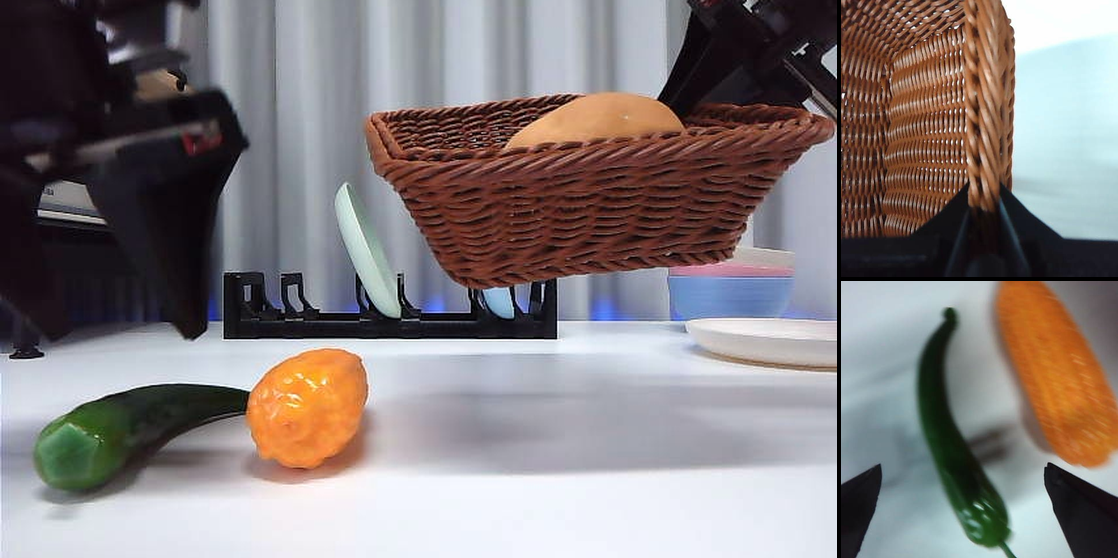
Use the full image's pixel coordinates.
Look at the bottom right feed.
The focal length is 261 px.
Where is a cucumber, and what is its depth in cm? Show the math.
Location: (953, 448)
Opposite edges: (930, 337), (984, 547)
Apparent size = sqrt((984 - 930)**2 + (547 - 337)**2) = 217 px
Actual size ~ 14.4 cm
Distance from the camera = focal length * actual size / apparent size = 261 * 14.4 / 217 = 17.3 cm
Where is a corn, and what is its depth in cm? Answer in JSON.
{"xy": [1060, 380], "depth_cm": 15.5}
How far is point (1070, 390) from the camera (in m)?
0.15
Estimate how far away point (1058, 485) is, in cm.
11.6
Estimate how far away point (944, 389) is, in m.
0.18
